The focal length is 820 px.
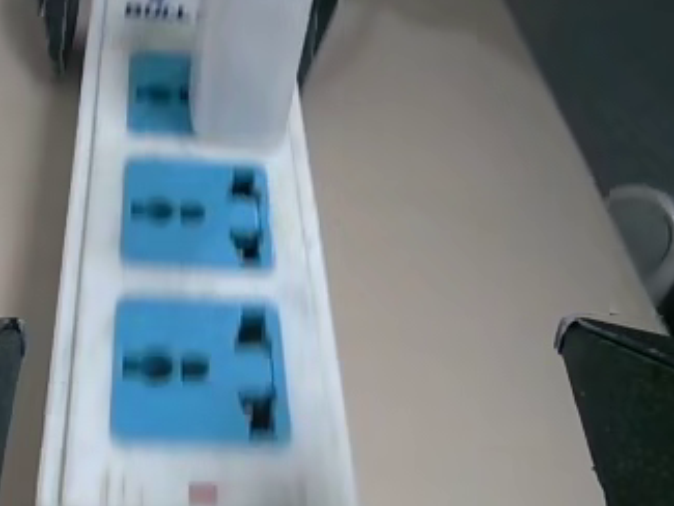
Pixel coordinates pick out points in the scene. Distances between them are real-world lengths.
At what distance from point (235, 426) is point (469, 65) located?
18.8 centimetres

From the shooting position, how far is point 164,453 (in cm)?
14.2

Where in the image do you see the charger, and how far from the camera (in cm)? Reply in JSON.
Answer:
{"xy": [254, 13], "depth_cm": 16.9}

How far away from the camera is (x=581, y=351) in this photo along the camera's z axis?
0.338 ft

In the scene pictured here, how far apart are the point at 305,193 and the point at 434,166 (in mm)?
78

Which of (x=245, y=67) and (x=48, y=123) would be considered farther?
(x=48, y=123)

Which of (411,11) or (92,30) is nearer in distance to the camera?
(92,30)

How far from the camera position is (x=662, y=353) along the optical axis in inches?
3.46

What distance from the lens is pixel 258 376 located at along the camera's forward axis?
15.5cm

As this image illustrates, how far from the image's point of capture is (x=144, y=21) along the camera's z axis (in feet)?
0.718

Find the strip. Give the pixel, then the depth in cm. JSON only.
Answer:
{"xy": [198, 386], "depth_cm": 15.1}

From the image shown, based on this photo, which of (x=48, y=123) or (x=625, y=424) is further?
(x=48, y=123)

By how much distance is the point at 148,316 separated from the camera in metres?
0.158

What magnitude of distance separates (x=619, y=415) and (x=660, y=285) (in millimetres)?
364

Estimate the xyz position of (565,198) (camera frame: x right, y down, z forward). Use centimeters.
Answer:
(6.8, -1.6, 26.1)

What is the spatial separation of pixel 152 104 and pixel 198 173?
0.085 ft

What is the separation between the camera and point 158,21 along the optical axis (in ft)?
0.721

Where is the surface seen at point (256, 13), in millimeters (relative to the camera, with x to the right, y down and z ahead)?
(-17, -49, 169)

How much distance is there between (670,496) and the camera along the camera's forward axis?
0.084 meters
